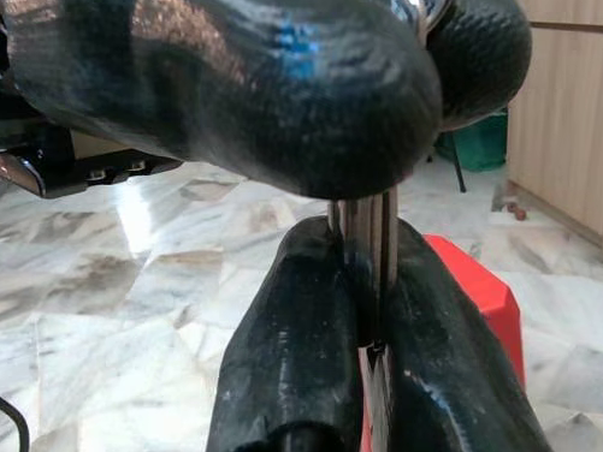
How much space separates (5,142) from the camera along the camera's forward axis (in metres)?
0.133

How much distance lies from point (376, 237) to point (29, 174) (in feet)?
0.362

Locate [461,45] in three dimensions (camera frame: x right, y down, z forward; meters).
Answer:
(0.021, -0.023, 0.061)

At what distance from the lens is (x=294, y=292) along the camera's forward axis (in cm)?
6.5

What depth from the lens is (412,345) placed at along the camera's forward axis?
61mm

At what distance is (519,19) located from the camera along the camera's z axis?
0.064 metres

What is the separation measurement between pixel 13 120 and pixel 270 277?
0.318ft

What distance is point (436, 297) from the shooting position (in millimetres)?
66

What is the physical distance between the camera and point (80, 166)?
0.142m

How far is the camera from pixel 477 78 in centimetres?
6.3

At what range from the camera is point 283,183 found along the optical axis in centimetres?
6.2

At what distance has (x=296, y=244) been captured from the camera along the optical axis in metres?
0.077

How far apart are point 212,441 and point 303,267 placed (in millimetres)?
25

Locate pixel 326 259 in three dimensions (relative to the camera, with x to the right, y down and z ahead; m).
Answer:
(0.004, 0.005, 0.072)

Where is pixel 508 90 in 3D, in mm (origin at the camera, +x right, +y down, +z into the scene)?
(30, -19, 67)

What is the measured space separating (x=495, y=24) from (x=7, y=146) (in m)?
0.126
